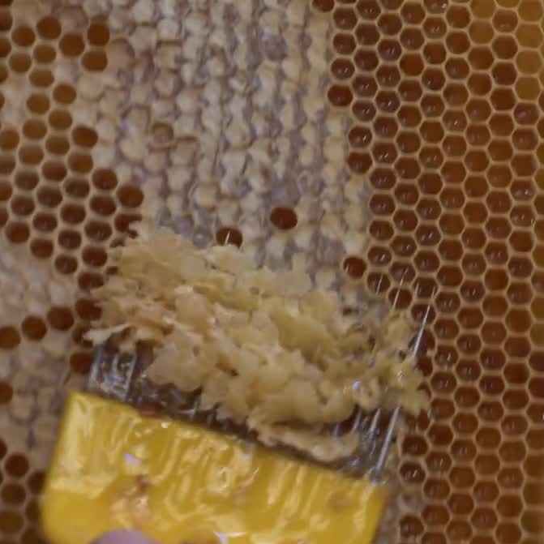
Taking depth into account, the metal tine at (398, 410) and the yellow plastic handle at (206, 501) are 42 mm apart.
The z-distance from the camera to the metal tine at (398, 410) is 223 mm.
